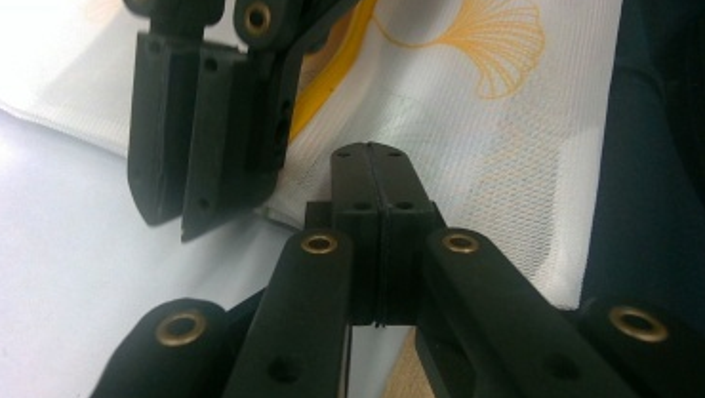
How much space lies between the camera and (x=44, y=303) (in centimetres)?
10.3

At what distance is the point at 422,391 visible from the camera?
9.2cm

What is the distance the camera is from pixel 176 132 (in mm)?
85

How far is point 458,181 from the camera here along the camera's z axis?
11.7 centimetres

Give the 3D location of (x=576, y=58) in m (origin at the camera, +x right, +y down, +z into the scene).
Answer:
(0.072, -0.045, 0.134)

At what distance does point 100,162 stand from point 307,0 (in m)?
0.087

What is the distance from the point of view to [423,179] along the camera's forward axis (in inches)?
4.62

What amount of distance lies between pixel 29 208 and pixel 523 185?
5.58 inches

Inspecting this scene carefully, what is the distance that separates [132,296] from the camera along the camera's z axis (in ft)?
0.340

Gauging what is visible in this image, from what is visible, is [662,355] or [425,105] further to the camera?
[425,105]

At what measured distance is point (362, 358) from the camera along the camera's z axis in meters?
0.095

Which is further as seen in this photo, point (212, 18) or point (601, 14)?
point (601, 14)

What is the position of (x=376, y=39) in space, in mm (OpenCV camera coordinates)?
(8, -55, 141)

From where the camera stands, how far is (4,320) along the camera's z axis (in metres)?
0.101

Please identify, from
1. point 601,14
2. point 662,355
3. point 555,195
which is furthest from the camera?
point 601,14

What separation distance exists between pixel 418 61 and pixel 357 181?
0.258ft

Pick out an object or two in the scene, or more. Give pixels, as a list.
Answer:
- mesh laundry bag (467,143)

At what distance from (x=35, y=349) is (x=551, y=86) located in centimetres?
16.0
